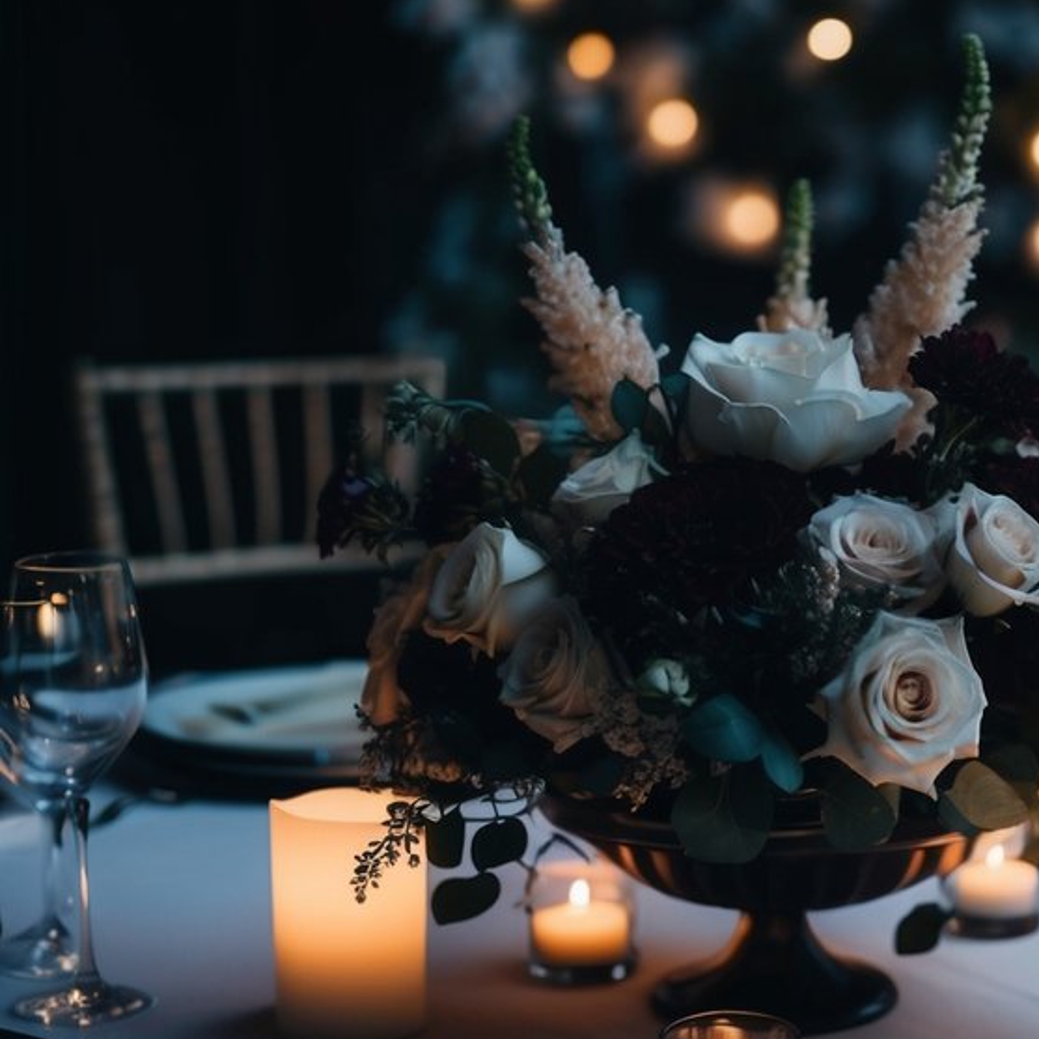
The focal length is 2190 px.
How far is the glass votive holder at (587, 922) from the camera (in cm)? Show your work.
Edges: (578, 859), (578, 985)
Physical size: about 7.1 cm
Size in the image = 985 - 859 = 126 px
Distance = focal length * physical size / size in the image = 2190 * 7.1 / 126 = 123.4 cm
